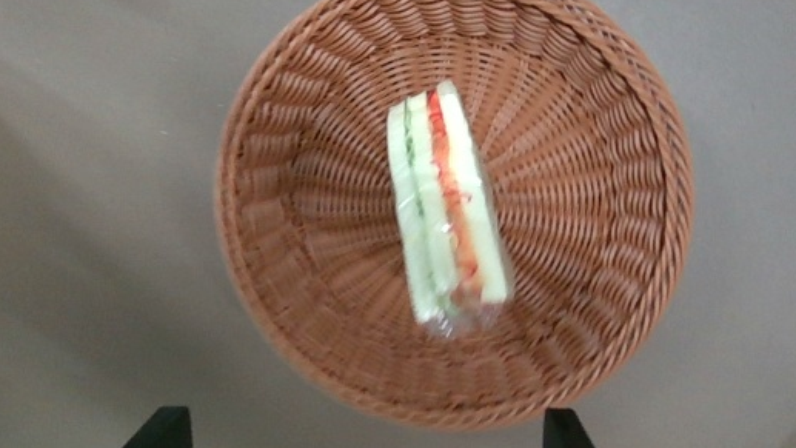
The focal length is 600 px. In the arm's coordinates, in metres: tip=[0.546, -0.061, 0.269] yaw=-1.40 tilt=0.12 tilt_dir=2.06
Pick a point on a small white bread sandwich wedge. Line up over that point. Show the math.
Small white bread sandwich wedge: pixel (447, 210)
Going straight down, the gripper lands at: (425, 267)
Error right in the picture ≈ 0.010 m
Error up in the picture ≈ 0.027 m
Picture right, in the arm's axes = (cos(yaw), sin(yaw)) = (cos(-1.40), sin(-1.40)) = (0.170, -0.985)
Picture up, in the arm's axes = (-sin(yaw), cos(yaw)) = (0.985, 0.170)
Move = error right × picture right + error up × picture up = 0.010 × (0.170, -0.985) + 0.027 × (0.985, 0.170) = (0.028, -0.005) m
Target = tip + move = (0.546, -0.061) + (0.028, -0.005) = (0.574, -0.066) m
Length of the move = √(0.028² + (-0.005)²) = 0.028 m
Lined up already (within 0.02 m)? 0.028 ≥ 0.02, so no
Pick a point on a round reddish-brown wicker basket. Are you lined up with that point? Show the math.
Round reddish-brown wicker basket: pixel (598, 310)
Going straight down, the gripper lands at: (425, 267)
Error right in the picture ≈ 0.105 m
Error up in the picture ≈ -0.052 m
Picture right, in the arm's axes = (cos(yaw), sin(yaw)) = (cos(-1.40), sin(-1.40)) = (0.170, -0.985)
Picture up, in the arm's axes = (-sin(yaw), cos(yaw)) = (0.985, 0.170)
Move = error right × picture right + error up × picture up = 0.105 × (0.170, -0.985) + (-0.052) × (0.985, 0.170) = (-0.033, -0.112) m
Target = tip + move = (0.546, -0.061) + (-0.033, -0.112) = (0.513, -0.173) m
Length of the move = √((-0.033)² + (-0.112)²) = 0.117 m
Lined up (within 0.02 m)? 0.117 ≥ 0.02, so no
